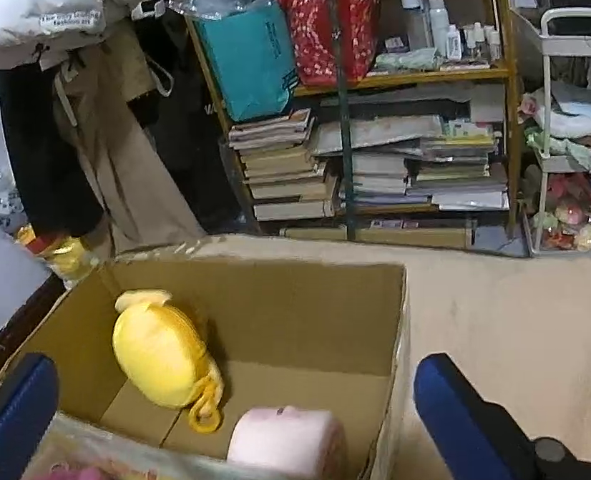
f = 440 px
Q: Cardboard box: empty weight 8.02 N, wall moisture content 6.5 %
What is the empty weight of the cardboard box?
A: The cardboard box's empty weight is 8.02 N.
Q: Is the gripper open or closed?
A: The gripper is open, with its two dark blue fingers wide apart.
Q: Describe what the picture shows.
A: A gripper's view of an open cardboard box holding a yellow object and a pale pink one, with cluttered shelves and hanging clothes behind it.
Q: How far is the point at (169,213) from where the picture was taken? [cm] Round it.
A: 111 centimeters
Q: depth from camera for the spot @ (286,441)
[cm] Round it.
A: 21 centimeters
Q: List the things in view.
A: Cardboard box, yellow object, pale pink object, gripper fingers, shelves, stacked books and papers, bottles, bags, hanging clothes
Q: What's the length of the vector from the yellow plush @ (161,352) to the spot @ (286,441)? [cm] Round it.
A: 13 centimeters
